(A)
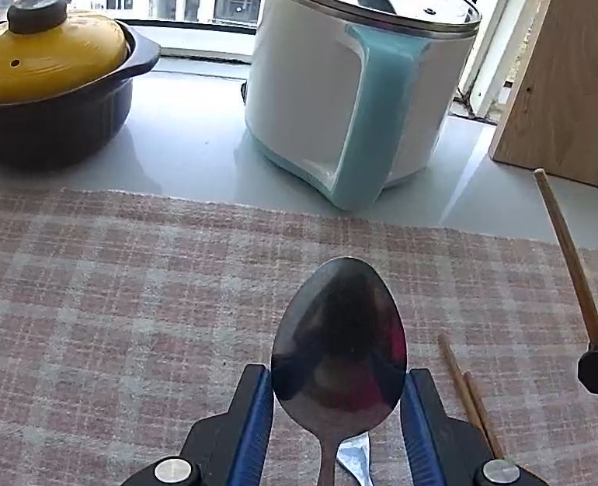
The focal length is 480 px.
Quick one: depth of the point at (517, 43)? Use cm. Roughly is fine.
about 43 cm
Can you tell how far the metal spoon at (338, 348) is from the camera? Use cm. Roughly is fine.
about 11 cm
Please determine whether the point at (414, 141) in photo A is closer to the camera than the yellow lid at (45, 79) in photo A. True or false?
false
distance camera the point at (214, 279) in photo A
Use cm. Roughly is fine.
about 30 cm
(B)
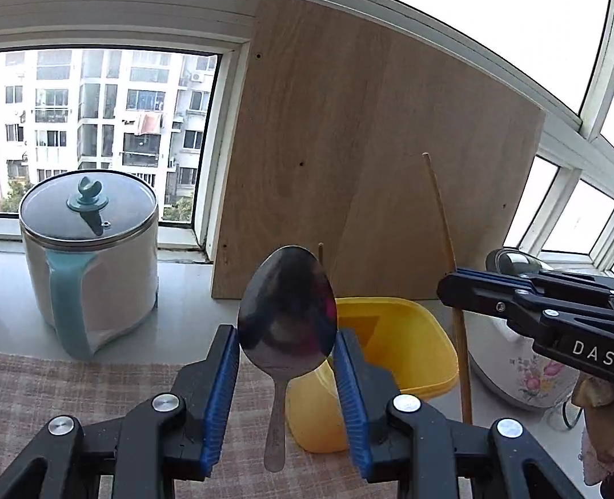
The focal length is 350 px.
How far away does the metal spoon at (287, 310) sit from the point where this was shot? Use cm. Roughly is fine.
about 11 cm
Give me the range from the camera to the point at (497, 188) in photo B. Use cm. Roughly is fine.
about 56 cm
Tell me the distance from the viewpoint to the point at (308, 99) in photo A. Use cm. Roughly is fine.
about 32 cm
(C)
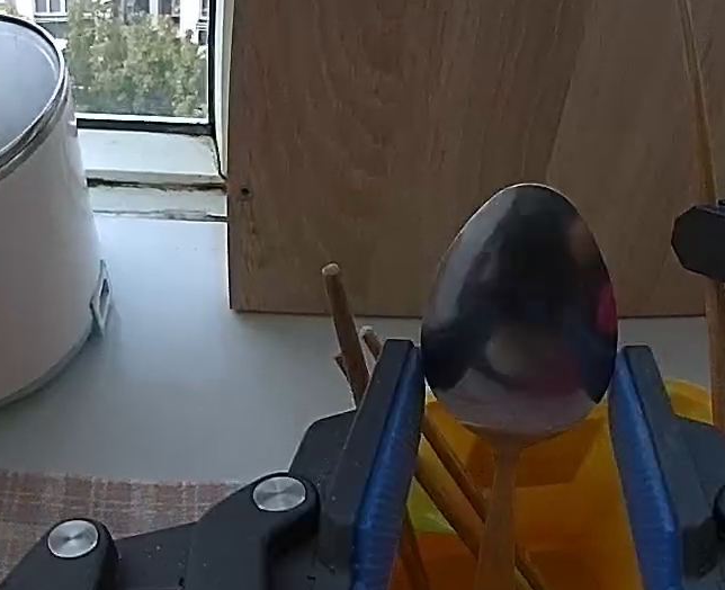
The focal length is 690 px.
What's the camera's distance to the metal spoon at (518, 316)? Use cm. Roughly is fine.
about 10 cm
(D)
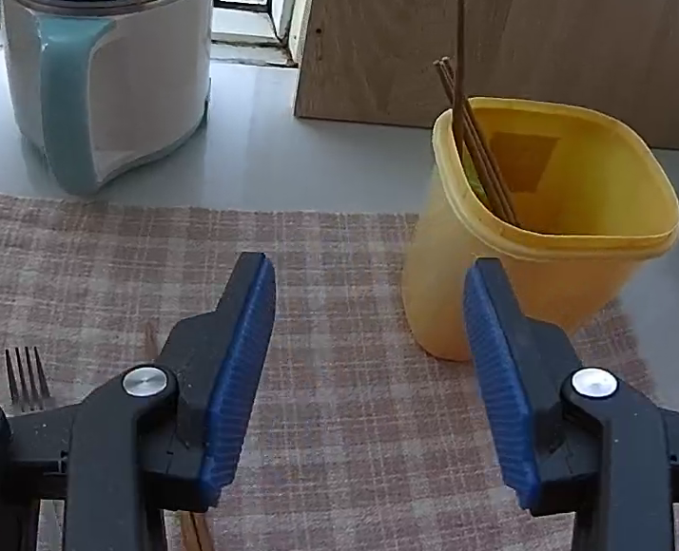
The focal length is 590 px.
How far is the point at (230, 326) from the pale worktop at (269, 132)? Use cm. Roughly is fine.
about 41 cm
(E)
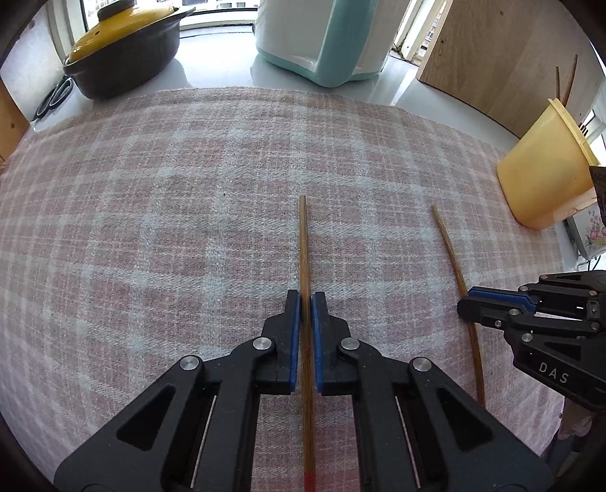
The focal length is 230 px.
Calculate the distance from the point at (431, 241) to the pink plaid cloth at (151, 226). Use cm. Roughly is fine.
about 20 cm
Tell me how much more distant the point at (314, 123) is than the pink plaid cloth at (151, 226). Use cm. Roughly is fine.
about 5 cm
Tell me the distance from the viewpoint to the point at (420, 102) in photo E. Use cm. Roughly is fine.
about 24 cm
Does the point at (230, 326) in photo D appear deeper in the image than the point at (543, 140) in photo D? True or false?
false
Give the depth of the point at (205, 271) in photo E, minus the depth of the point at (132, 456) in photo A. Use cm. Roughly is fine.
-9 cm
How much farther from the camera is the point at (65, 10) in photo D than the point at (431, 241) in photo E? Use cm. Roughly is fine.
14 cm
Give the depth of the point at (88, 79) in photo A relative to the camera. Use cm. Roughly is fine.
about 31 cm
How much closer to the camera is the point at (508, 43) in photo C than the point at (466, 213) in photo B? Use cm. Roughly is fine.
25 cm
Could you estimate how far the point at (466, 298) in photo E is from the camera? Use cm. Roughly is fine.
about 13 cm
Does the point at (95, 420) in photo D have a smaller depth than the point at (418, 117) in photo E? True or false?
true
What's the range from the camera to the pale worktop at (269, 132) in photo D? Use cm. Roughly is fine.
about 49 cm
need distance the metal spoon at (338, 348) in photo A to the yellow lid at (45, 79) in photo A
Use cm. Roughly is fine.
about 29 cm
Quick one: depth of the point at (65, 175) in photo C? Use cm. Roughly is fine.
about 32 cm
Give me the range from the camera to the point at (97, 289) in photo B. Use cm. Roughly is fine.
about 31 cm
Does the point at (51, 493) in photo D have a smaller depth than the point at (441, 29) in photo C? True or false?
true
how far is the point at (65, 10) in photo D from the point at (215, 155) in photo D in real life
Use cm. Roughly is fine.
about 18 cm
